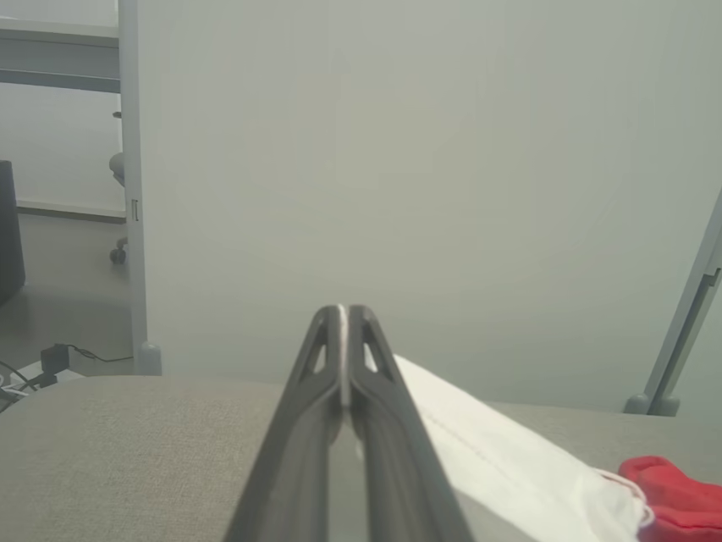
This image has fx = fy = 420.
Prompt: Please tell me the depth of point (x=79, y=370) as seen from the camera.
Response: 1088 millimeters

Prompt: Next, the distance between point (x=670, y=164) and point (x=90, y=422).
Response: 868 millimeters

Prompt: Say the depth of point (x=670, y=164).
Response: 673 millimeters

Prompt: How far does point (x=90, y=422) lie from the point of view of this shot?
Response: 372 millimeters

